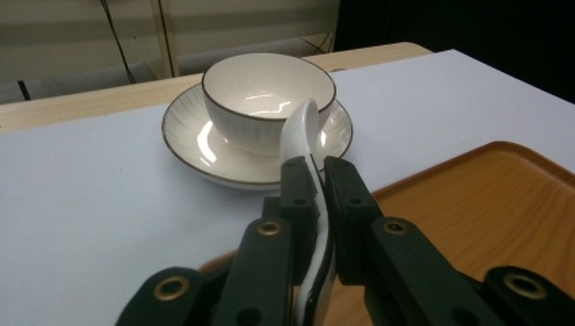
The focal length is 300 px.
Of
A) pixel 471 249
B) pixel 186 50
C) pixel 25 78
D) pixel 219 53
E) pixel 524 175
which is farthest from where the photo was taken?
pixel 219 53

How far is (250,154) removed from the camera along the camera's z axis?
0.288m

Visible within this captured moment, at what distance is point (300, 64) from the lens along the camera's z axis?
0.958 feet

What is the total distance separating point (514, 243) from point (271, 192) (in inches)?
8.01

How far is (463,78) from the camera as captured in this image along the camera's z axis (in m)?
0.476

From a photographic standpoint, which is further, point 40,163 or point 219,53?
point 219,53

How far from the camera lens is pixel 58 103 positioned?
0.366m

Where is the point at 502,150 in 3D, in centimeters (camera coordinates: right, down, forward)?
(24.0, -1.5, 32.7)

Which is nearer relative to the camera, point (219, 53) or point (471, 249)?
point (471, 249)

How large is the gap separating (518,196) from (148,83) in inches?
18.34

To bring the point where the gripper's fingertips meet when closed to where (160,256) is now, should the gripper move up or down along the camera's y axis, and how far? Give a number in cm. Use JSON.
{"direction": "down", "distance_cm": 5.8}

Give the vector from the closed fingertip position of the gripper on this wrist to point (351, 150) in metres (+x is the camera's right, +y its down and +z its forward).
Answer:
(0.059, -0.021, 0.200)

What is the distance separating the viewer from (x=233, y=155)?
28.7cm

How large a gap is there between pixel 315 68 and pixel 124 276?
0.761 feet

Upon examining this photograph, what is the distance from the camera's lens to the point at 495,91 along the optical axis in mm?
449

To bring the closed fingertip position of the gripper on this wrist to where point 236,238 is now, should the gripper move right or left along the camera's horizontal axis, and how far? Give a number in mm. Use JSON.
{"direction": "left", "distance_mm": 48}

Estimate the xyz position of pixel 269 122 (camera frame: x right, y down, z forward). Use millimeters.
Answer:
(-14, -30, 216)

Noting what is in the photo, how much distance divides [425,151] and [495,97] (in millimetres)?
213

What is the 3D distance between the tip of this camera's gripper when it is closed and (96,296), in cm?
16.4

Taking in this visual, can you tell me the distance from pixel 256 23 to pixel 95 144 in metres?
1.452

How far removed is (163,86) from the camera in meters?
0.418

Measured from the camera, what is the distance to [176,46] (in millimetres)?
1401

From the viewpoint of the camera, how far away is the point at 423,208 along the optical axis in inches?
10.09

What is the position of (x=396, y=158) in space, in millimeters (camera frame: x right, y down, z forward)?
(115, -5, 311)

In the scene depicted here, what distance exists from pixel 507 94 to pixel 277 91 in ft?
1.248

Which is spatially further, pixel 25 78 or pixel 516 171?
pixel 25 78

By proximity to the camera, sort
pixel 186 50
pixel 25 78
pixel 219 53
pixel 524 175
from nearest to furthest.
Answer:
pixel 524 175, pixel 25 78, pixel 186 50, pixel 219 53
